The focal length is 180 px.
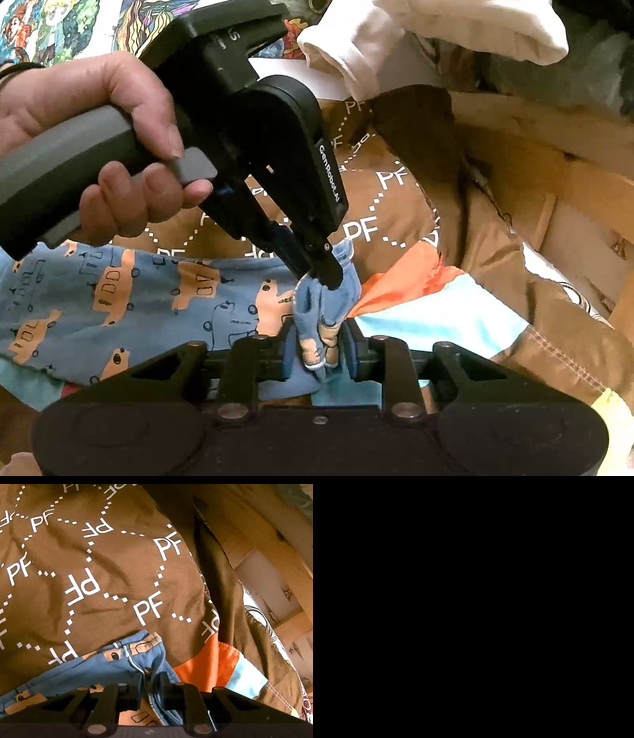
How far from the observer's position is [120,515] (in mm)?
177

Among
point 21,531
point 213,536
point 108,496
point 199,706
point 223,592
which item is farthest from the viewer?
point 213,536

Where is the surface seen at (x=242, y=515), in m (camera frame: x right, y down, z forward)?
(0.157, -0.180, 0.272)

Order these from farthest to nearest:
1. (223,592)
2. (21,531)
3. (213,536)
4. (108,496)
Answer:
(213,536)
(223,592)
(108,496)
(21,531)

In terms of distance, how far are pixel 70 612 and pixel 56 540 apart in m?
0.08

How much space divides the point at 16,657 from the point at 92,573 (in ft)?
0.35

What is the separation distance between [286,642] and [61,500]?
0.45 metres

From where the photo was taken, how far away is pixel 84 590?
0.503 ft

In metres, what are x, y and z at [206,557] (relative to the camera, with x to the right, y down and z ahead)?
(0.072, -0.079, 0.248)

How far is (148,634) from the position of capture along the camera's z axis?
0.18 m

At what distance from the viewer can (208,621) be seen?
186 mm

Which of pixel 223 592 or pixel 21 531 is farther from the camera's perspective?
pixel 223 592

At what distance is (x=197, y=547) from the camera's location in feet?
0.85

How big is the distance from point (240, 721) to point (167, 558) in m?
0.16

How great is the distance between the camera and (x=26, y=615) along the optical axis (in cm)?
13.2

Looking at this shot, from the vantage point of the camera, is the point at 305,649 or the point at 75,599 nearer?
the point at 75,599

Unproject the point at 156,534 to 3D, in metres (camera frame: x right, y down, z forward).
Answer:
(0.000, -0.080, 0.176)

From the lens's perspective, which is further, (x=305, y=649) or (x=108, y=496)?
(x=305, y=649)

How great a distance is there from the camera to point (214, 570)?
235 millimetres

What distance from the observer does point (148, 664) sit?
159mm

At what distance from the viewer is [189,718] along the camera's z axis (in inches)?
2.39

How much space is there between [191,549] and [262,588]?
0.18 meters

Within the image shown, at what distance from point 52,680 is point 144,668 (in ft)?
0.29
